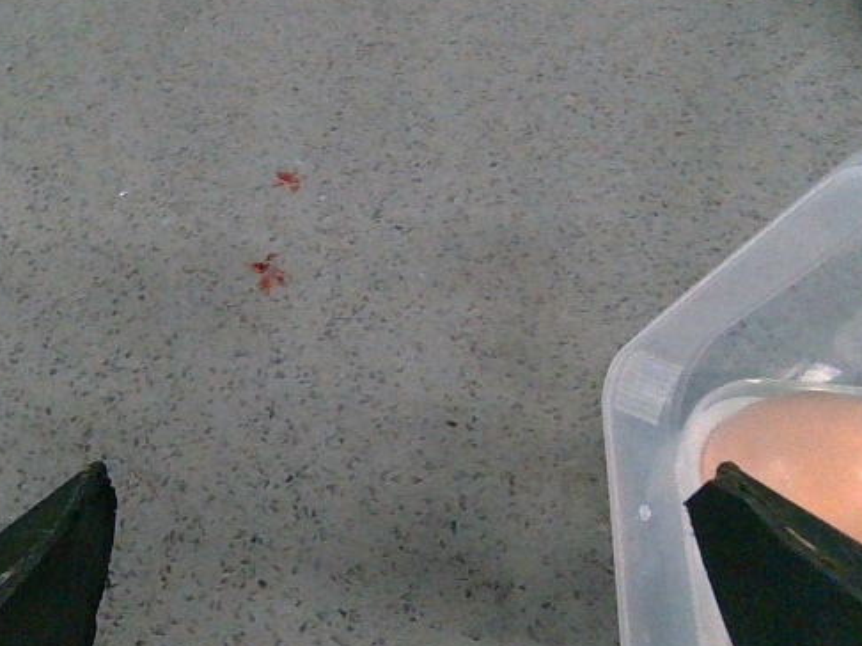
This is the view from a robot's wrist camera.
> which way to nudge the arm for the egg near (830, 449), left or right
Right.
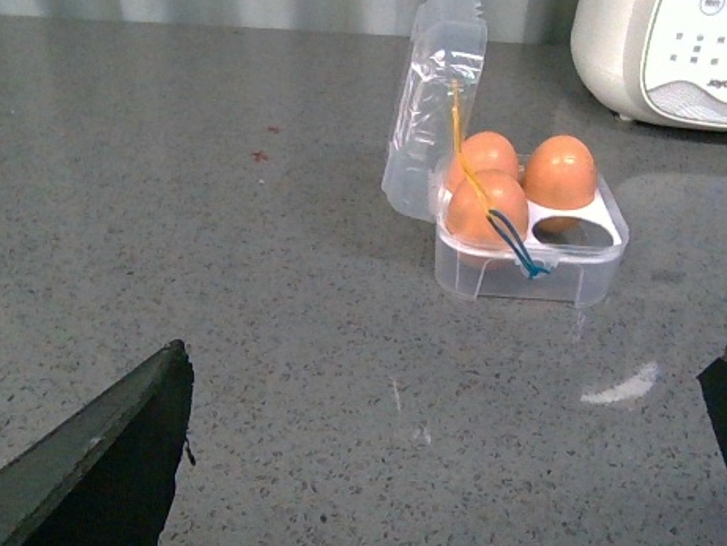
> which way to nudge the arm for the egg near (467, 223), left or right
Right.
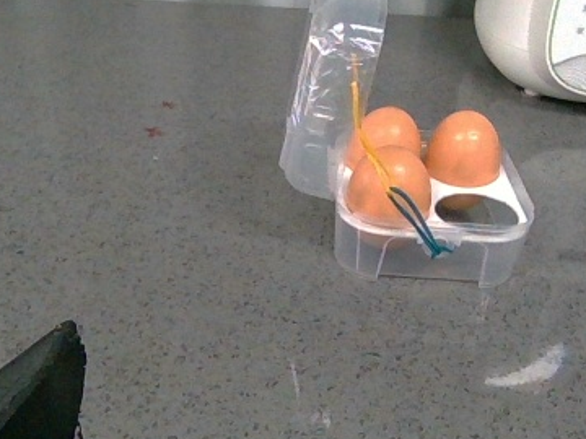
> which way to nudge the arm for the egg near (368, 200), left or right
Right.
